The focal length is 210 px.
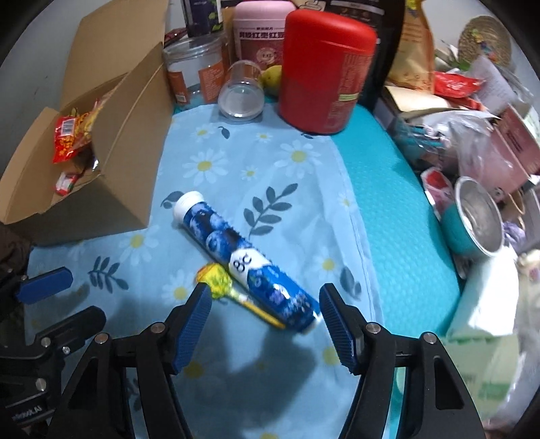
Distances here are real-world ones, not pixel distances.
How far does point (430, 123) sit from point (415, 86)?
0.285ft

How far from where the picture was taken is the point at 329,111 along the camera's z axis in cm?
19.9

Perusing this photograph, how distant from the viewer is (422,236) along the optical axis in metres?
0.172

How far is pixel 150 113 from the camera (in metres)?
0.182

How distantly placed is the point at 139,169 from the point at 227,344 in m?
0.177

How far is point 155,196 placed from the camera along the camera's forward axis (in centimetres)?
19.9

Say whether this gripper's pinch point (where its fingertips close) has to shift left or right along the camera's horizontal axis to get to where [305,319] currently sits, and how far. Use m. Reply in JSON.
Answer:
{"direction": "right", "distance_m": 0.025}

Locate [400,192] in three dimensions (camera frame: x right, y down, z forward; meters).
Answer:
(0.150, -0.042, 0.193)

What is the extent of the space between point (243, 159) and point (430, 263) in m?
0.228

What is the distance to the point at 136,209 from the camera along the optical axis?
6.43 inches

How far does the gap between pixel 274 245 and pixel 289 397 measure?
0.128m

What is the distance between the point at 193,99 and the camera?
24.2 centimetres

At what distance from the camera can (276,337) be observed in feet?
0.474

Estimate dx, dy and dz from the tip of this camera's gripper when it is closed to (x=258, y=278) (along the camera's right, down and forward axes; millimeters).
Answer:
(-6, -4, 10)

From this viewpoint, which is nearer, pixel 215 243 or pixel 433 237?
pixel 215 243

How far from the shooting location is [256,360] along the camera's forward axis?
0.450ft

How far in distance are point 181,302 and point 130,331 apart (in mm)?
61

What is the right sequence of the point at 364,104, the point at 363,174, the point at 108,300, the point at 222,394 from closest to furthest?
1. the point at 222,394
2. the point at 108,300
3. the point at 363,174
4. the point at 364,104

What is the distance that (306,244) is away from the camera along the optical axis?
0.172m

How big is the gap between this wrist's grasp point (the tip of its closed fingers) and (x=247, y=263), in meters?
0.023

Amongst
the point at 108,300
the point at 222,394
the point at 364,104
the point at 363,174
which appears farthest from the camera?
the point at 364,104

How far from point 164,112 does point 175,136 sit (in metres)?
0.042

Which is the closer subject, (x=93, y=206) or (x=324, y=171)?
(x=93, y=206)

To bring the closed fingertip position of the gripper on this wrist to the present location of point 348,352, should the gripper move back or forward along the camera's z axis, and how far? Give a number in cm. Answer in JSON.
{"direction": "back", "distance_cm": 6.5}

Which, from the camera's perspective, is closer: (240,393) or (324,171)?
(240,393)

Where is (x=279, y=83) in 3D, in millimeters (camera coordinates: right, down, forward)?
(20, -210, 245)

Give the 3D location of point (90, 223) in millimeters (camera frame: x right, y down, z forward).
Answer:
(-169, -7, 149)
